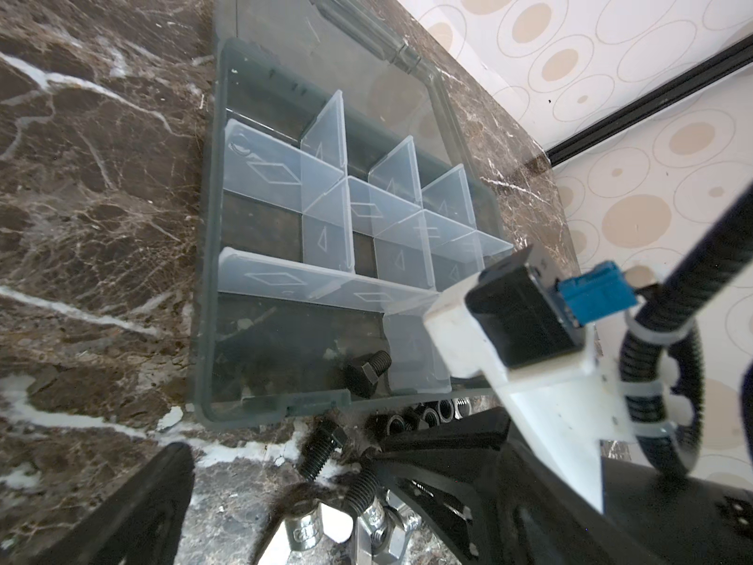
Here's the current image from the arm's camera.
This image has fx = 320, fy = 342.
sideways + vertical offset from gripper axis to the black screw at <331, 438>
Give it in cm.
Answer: Left 0.5 cm / down 7.8 cm.
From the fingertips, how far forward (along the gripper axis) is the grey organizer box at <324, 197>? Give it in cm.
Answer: 15.1 cm.
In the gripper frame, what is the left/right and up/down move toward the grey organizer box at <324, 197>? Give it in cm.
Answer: Left 0.9 cm / up 4.0 cm.
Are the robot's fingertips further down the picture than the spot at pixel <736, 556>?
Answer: No.
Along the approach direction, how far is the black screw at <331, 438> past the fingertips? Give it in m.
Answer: 0.071 m.
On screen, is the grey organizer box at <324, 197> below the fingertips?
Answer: No.
